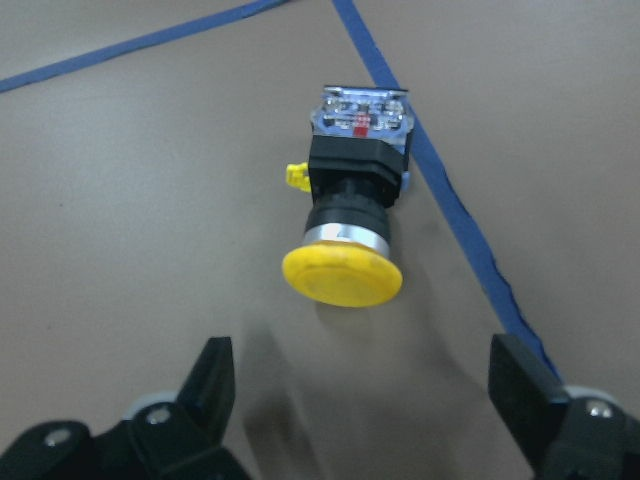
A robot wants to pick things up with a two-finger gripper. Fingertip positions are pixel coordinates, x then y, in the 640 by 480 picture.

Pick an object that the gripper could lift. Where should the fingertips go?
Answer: [[263, 195], [427, 210]]

